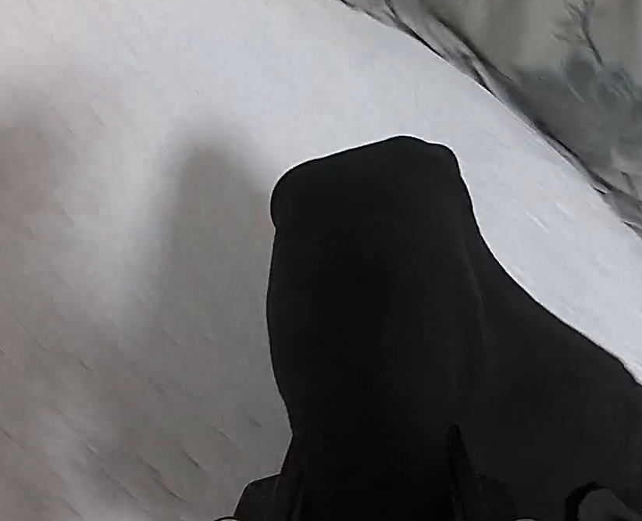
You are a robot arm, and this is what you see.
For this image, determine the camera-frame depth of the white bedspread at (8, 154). 0.168 m.
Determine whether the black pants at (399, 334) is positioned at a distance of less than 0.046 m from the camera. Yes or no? No.
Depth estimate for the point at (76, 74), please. 0.199 m.
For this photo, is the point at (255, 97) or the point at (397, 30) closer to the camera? The point at (255, 97).
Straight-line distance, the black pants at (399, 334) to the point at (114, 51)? 0.212 m.
